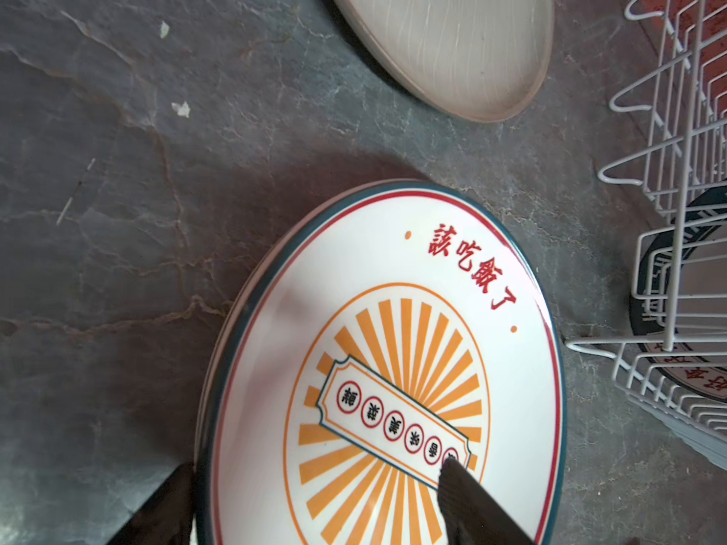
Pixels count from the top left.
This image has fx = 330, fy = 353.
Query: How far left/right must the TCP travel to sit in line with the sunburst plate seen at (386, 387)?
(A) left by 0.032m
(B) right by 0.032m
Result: (B)
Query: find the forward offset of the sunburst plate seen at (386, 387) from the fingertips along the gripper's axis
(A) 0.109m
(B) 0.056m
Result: (B)
